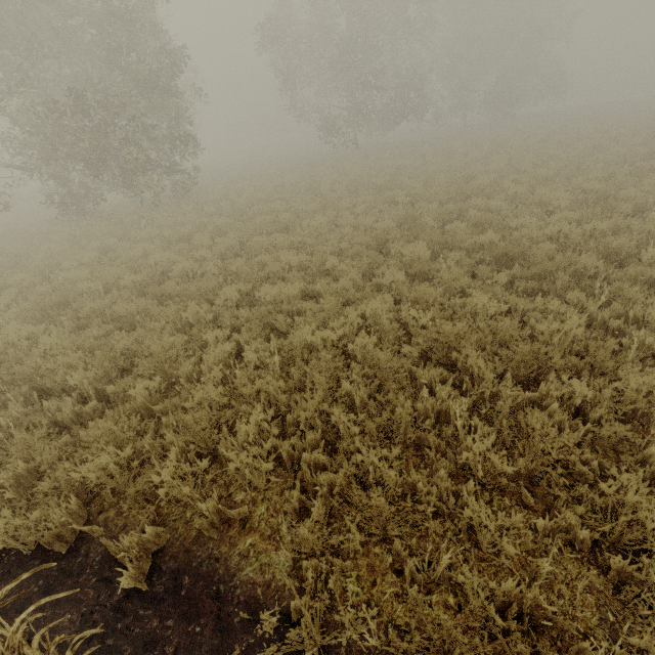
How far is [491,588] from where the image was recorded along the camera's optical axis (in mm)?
2691

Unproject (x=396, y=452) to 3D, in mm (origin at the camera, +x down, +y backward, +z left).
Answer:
(1321, -3451, -728)

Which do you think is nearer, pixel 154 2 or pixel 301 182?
pixel 154 2

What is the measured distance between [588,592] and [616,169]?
1446 centimetres

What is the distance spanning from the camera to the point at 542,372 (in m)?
4.46

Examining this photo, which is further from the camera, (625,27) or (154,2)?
(625,27)

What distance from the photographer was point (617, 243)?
6.52 metres

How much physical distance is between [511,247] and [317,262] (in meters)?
4.21

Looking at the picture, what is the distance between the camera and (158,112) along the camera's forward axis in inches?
698

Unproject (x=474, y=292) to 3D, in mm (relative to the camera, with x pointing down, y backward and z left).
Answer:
(-651, -6035, -2706)

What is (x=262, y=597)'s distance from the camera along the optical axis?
2854 mm

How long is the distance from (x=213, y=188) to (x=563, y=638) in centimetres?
2631

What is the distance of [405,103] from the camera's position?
2777 cm

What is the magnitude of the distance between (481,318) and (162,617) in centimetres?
550

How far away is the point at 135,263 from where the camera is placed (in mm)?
9930

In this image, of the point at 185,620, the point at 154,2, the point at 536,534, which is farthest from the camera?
the point at 154,2

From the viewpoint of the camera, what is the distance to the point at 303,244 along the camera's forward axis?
33.8ft

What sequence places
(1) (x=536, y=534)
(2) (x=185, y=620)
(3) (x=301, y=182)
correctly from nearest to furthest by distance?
(2) (x=185, y=620) < (1) (x=536, y=534) < (3) (x=301, y=182)

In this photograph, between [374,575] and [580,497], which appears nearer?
[374,575]

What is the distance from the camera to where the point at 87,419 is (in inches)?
199

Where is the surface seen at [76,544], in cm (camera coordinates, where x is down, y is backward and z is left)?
(229, -345, 265)

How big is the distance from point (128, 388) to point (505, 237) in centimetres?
912
